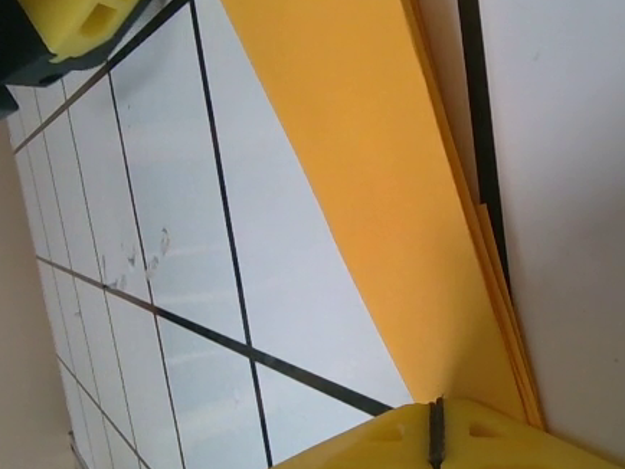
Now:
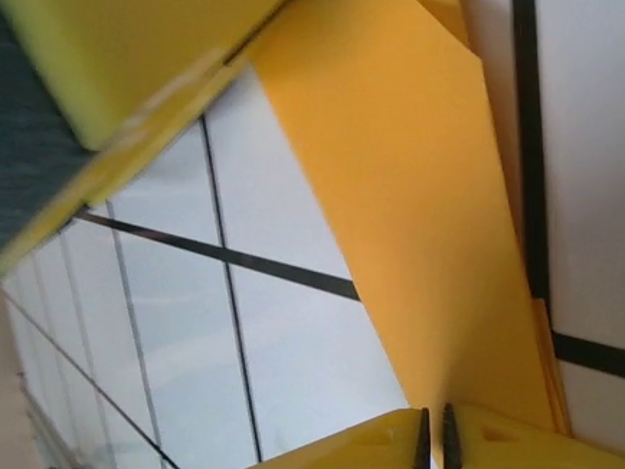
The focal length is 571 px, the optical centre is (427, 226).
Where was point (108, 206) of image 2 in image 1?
[148, 284]
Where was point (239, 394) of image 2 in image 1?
out of view
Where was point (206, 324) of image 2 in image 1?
[230, 398]
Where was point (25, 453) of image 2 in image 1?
out of view
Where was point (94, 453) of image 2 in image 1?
out of view
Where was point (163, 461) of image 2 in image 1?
out of view
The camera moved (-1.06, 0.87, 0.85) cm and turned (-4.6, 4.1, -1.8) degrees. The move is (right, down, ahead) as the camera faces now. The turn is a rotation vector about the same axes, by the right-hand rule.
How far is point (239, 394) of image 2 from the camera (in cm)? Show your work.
Same point in image 1: out of view, so can't triangulate
Depth by eye ≈ 16.4 cm
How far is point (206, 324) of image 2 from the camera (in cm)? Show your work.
Same point in image 1: (230, 398)
Lens distortion: small
With the camera's turn undone = (230, 398) rotated by (4.6, -4.1, 1.8) degrees = (183, 346)
Parallax in x = 183 - 206 = -23 px
Pixels from centre = 183 - 427 = -244 px
Depth = (focal length × move right - pixels from centre × move ahead) / parallax = (571 × (-1.06) - (-244) × 0.85) / (-23) = (-605.26 - (-207.4)) / (-23) = -397.86 / (-23) = 17.3 cm
